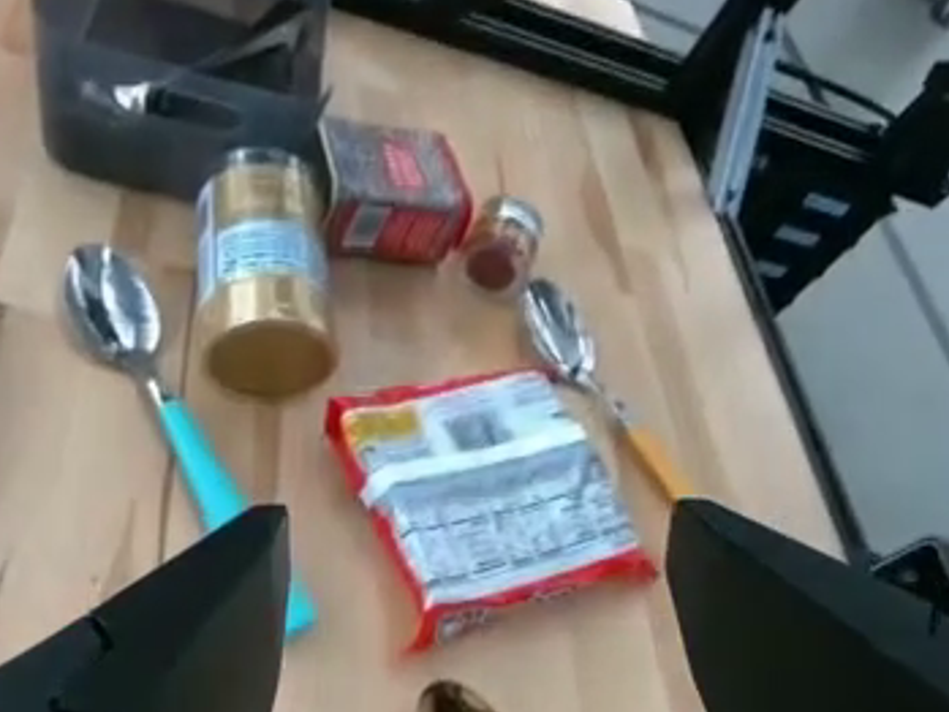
Turn the picture a quarter turn clockwise: would the small jar seen at [498, 248] be below or above the gold-lidded jar seen at [265, 324]? below
If the two objects switched spots, which would shift right in the camera's view, the gold-lidded jar seen at [265, 324] or the small jar seen at [498, 248]? the gold-lidded jar
